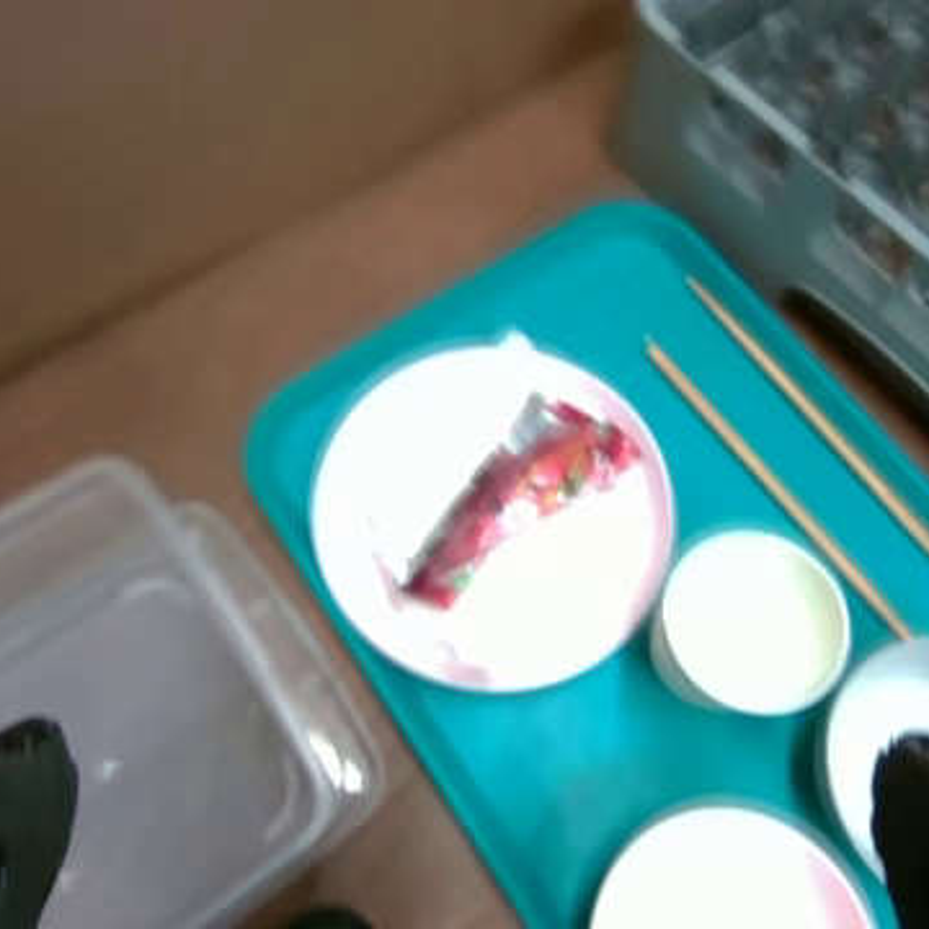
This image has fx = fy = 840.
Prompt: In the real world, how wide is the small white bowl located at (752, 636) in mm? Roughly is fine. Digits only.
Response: 78

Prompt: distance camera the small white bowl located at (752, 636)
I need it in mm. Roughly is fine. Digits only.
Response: 351

